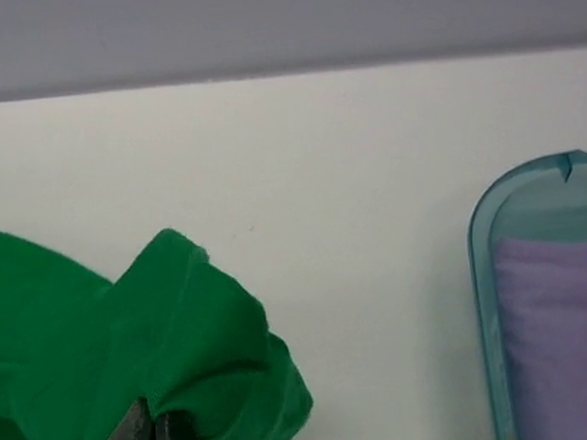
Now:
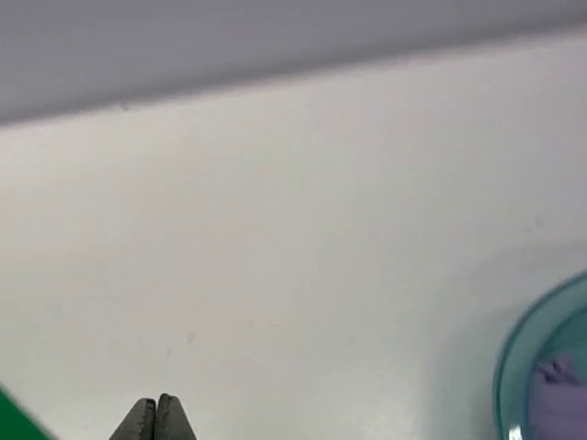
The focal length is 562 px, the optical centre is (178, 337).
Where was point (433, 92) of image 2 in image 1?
[425, 101]
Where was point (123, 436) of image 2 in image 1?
on the gripper
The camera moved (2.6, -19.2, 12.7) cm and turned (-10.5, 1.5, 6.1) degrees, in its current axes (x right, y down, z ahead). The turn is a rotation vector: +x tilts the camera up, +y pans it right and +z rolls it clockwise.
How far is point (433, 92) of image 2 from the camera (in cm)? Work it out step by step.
Match in image 1: (425, 101)
Lens distortion: small
Without the rotation = (425, 101) rotated by (10.5, -1.5, -6.1) degrees = (398, -56)
Shift in y = -56 − 92 = -148 px
Pixels from centre = -56 − 337 = -393 px
Depth = (focal length × move down − pixels from centre × move ahead) / shift = (562 × (-19.2) − (-393) × 12.7) / (-148) = (-10790.4 − (-4991.1)) / (-148) = -5799.3 / (-148) = 39.2 cm
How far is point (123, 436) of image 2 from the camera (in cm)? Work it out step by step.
Match in image 1: it moves with the camera, so can't triangulate
Estimated depth ≈ 11.3 cm
